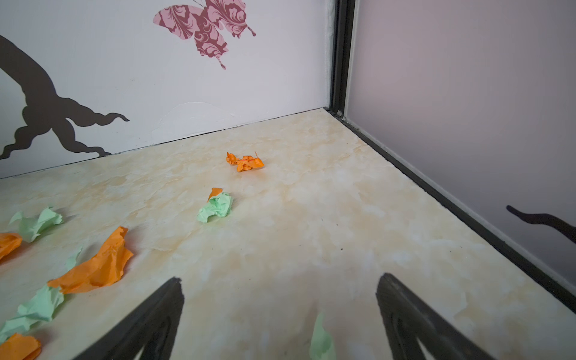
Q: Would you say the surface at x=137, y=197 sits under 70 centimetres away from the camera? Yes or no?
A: Yes.
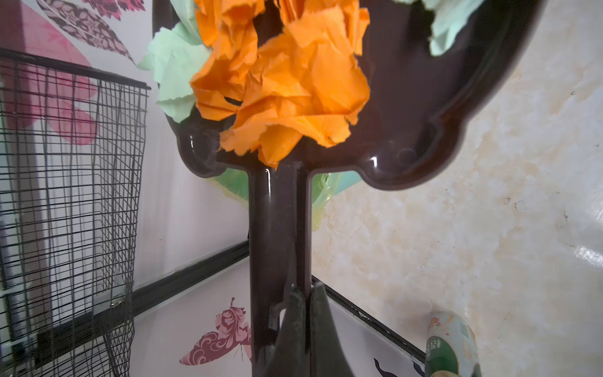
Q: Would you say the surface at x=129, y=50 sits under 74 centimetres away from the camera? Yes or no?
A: Yes.
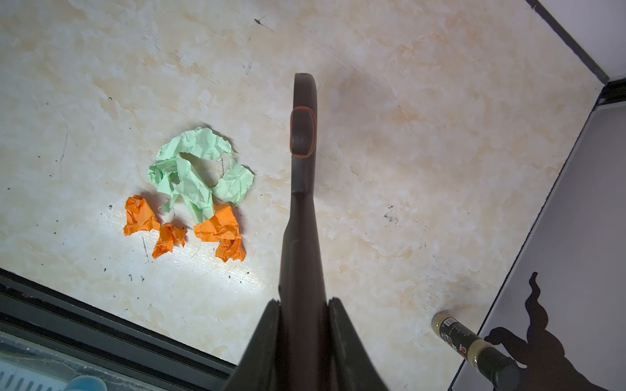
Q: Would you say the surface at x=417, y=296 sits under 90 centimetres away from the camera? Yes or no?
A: Yes.
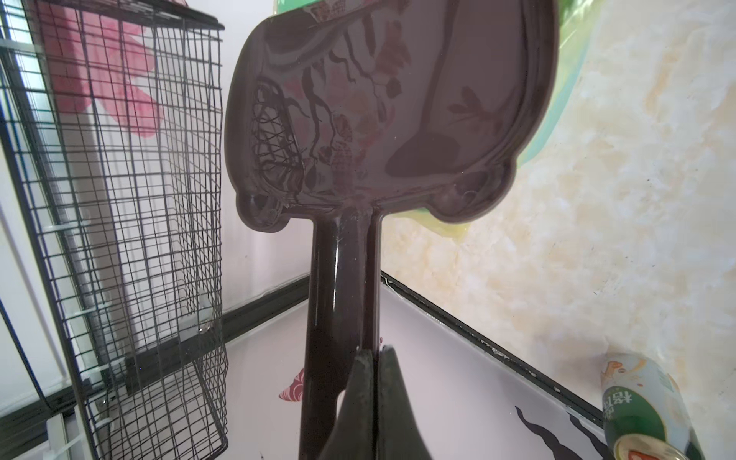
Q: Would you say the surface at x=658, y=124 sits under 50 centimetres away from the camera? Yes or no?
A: Yes.
